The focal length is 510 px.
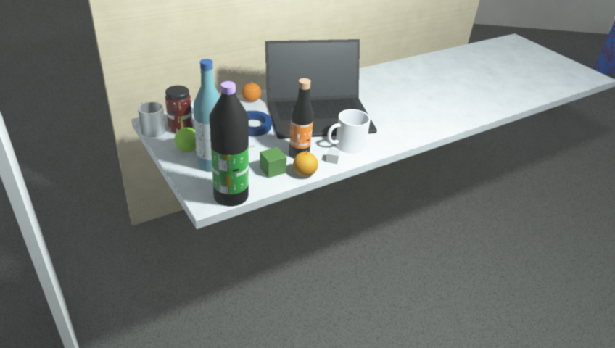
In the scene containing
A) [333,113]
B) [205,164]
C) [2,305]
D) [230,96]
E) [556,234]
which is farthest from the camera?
[556,234]

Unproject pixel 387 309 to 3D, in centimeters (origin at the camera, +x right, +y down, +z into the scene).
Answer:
(29.0, 48.9, 183.7)

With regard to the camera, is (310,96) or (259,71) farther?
(259,71)

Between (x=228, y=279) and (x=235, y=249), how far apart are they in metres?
0.16

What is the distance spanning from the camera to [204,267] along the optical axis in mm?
1931

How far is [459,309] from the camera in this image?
185.7cm

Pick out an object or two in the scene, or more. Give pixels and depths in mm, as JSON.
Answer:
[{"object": "cube", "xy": [273, 162], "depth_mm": 1326}, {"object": "block", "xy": [333, 156], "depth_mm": 1408}, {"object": "bottle", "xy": [229, 148], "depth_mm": 1144}, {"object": "jar", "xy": [178, 108], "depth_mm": 1429}]

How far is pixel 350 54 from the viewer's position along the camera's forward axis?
1.67m

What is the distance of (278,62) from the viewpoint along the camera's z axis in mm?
1623

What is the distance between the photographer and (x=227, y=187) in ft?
3.98

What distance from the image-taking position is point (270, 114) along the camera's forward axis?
5.229 feet

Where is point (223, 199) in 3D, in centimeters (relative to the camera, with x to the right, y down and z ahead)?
(-20.6, 6.1, 123.7)

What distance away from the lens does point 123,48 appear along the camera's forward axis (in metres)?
1.66

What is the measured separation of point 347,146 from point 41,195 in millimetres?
1469

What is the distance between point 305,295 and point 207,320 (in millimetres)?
360

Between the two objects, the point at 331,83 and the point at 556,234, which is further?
the point at 556,234

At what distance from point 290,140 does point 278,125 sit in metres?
0.15

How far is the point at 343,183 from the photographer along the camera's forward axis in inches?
94.60
